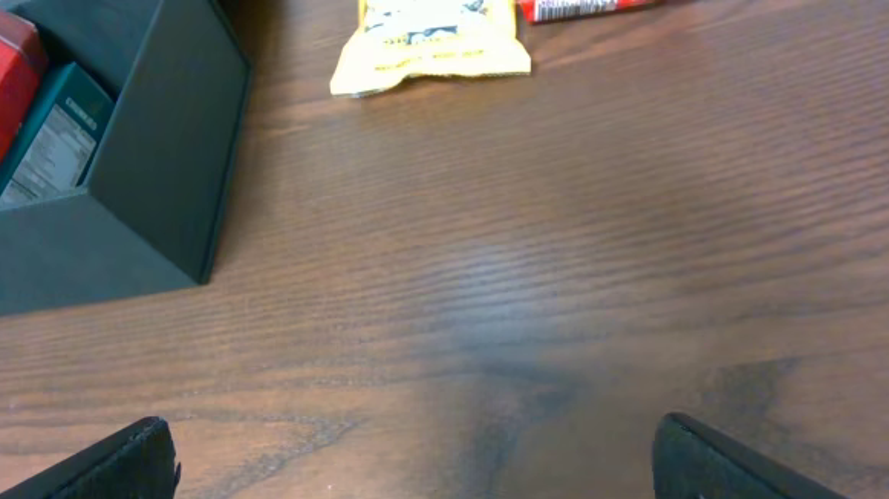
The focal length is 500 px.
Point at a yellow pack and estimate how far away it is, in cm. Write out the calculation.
Position in the image: (421, 37)
Edges: (345, 48), (524, 48)
Size in pixels = 524 - 345 = 179 px
Real size: about 10.1 cm
Depth = focal length * real size / size in pixels = 500 * 10.1 / 179 = 28.2 cm
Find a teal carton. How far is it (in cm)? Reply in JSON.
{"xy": [40, 170], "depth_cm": 29.3}
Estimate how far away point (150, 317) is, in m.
0.25
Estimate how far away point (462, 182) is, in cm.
24.6
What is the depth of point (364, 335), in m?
0.22
